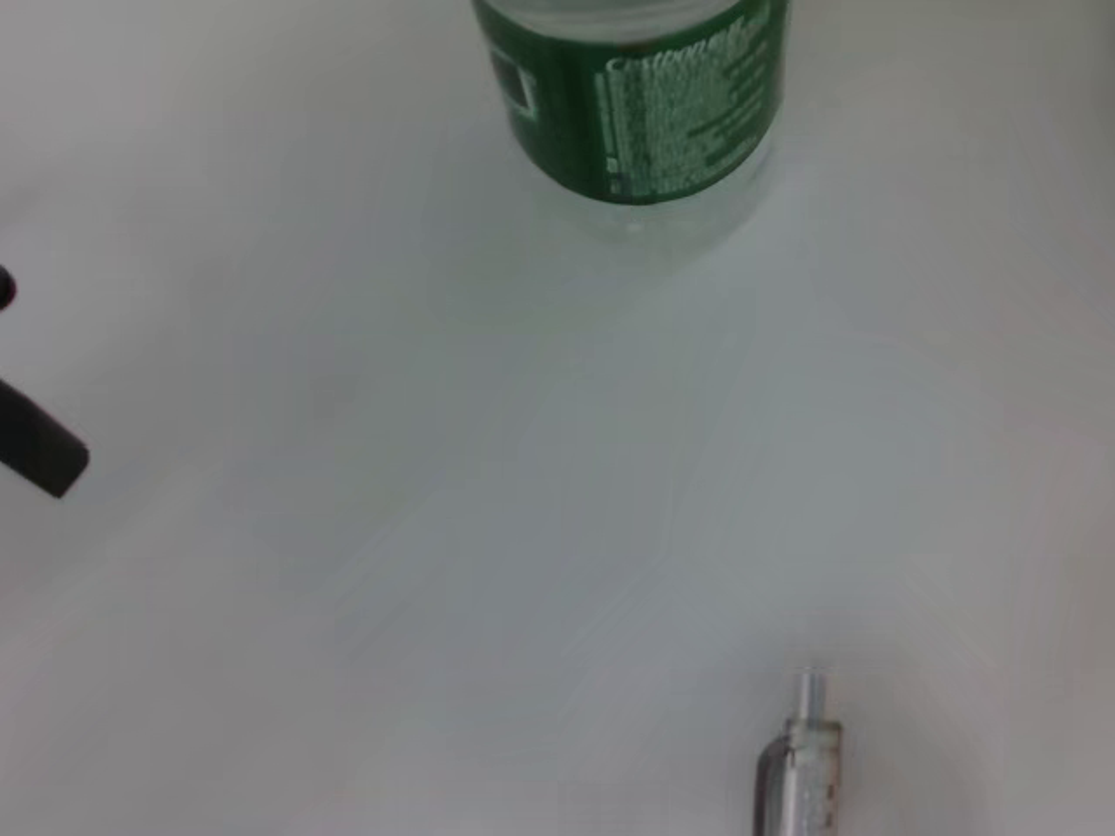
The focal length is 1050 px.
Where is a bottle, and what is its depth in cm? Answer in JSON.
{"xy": [640, 100], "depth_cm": 18.2}
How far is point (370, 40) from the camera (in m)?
0.273
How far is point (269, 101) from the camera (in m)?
0.272
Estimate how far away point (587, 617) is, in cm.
22.3
